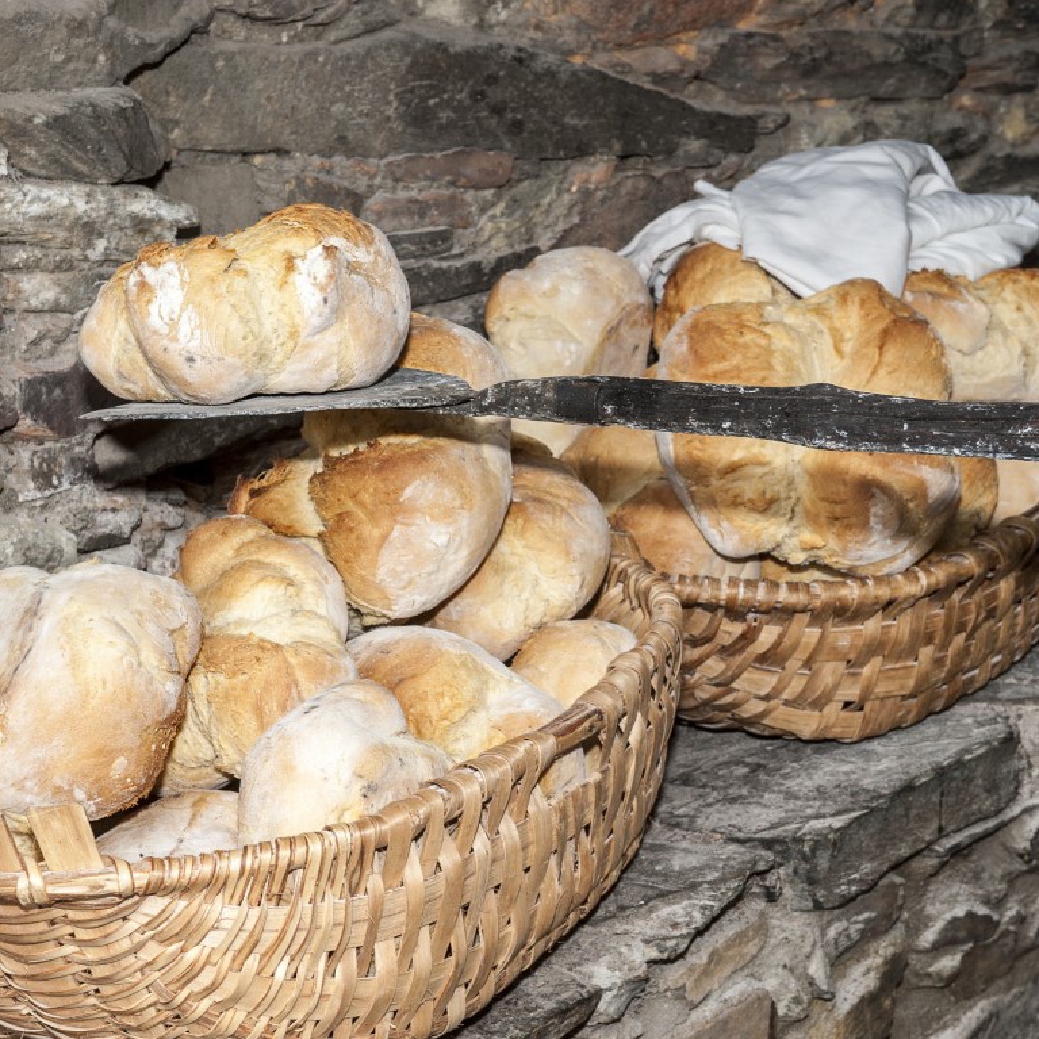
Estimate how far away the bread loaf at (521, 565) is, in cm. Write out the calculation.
Edges: (574, 475), (489, 653)
Physical size: about 20.8 cm
Apparent size = sqrt((574 - 489)^2 + (653 - 475)^2) = 197 px
Focal length: about 1270 px
Depth = focal length * physical size / apparent size = 1270 * 20.8 / 197 = 134.1 cm
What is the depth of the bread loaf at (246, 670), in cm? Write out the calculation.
Edges: (240, 515), (218, 787)
Physical size: about 24.6 cm
Apparent size = sqrt((240 - 218)^2 + (787 - 515)^2) = 273 px
Depth = focal length * physical size / apparent size = 1270 * 24.6 / 273 = 114.4 cm
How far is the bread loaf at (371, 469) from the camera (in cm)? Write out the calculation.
Edges: (480, 335), (284, 534)
Physical size: about 27.9 cm
Apparent size = sqrt((480 - 284)^2 + (534 - 335)^2) = 279 px
Depth = focal length * physical size / apparent size = 1270 * 27.9 / 279 = 127.0 cm
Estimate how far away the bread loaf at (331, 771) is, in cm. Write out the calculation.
Edges: (243, 845), (438, 748)
Physical size: about 16.8 cm
Apparent size = sqrt((438 - 243)^2 + (845 - 748)^2) = 218 px
Depth = focal length * physical size / apparent size = 1270 * 16.8 / 218 = 97.9 cm
